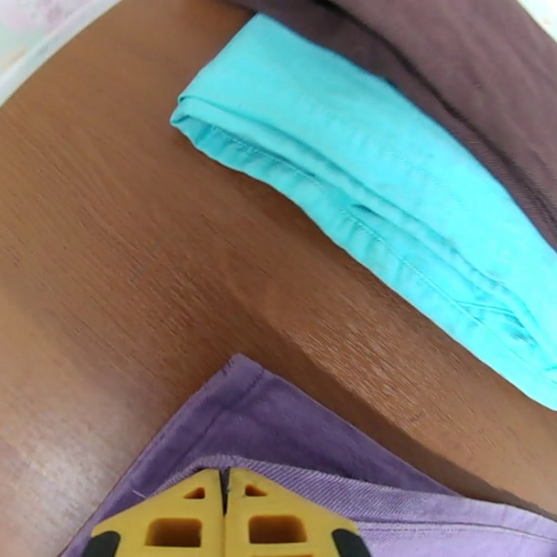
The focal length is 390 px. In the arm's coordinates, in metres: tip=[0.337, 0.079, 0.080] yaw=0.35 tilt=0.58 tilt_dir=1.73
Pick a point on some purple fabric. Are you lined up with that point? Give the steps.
Purple fabric: at (248, 419)
Where the gripper would land: (215, 418)
Error right in the image ≈ 0.015 m
Error up in the image ≈ 0.000 m
Image right, in the arm's axes = (cos(yaw), sin(yaw)) = (cos(0.35), sin(0.35)) = (0.939, 0.343)
Image up, in the arm's axes = (-sin(yaw), cos(yaw)) = (-0.343, 0.939)
Move = error right * image right + error up * image up = 0.015 * (0.939, 0.343) + 0.000 * (-0.343, 0.939) = (0.014, 0.005) m
Target = tip + move = (0.337, 0.079) + (0.014, 0.005) = (0.351, 0.084) m
Length of the move = sqrt(0.014^2 + 0.005^2) = 0.015 m
Lined up (within 0.02 m)? 0.015 < 0.02, so yes
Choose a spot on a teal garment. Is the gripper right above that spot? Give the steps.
Teal garment: at (278, 109)
Where the gripper would land: (215, 418)
Error right in the image ≈ 0.024 m
Error up in the image ≈ 0.130 m
Image right, in the arm's axes = (cos(yaw), sin(yaw)) = (cos(0.35), sin(0.35)) = (0.939, 0.343)
Image up, in the arm's axes = (-sin(yaw), cos(yaw)) = (-0.343, 0.939)
Move = error right * image right + error up * image up = 0.024 * (0.939, 0.343) + 0.130 * (-0.343, 0.939) = (-0.022, 0.130) m
Target = tip + move = (0.337, 0.079) + (-0.022, 0.130) = (0.315, 0.209) m
Length of the move = sqrt((-0.022)^2 + 0.130^2) = 0.132 m
Lined up (within 0.02 m)? 0.132 >= 0.02, so no
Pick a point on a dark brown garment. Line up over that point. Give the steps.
Dark brown garment: at (475, 62)
Where the gripper would land: (215, 418)
Error right in the image ≈ 0.129 m
Error up in the image ≈ 0.173 m
Image right, in the arm's axes = (cos(yaw), sin(yaw)) = (cos(0.35), sin(0.35)) = (0.939, 0.343)
Image up, in the arm's axes = (-sin(yaw), cos(yaw)) = (-0.343, 0.939)
Move = error right * image right + error up * image up = 0.129 * (0.939, 0.343) + 0.173 * (-0.343, 0.939) = (0.062, 0.207) m
Target = tip + move = (0.337, 0.079) + (0.062, 0.207) = (0.399, 0.286) m
Length of the move = sqrt(0.062^2 + 0.207^2) = 0.216 m
Lined up before moving (within 0.02 m)? 0.216 >= 0.02, so no
